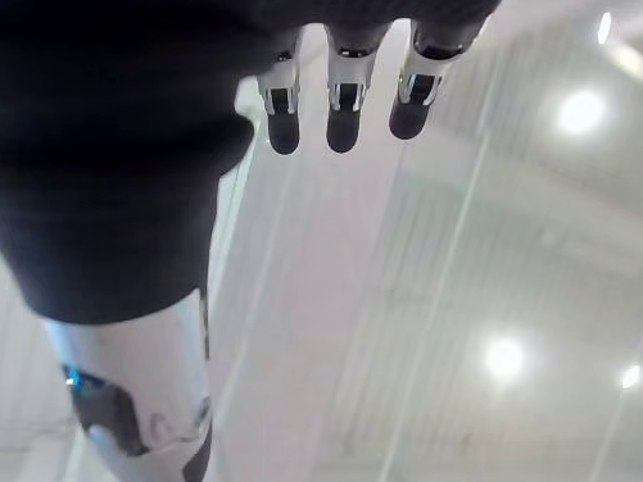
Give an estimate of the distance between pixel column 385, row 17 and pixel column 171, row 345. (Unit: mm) About 69 mm, straight-line.
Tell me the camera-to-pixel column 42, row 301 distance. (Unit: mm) 62 mm from the camera.
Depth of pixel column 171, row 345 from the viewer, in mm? I'd say 75 mm.
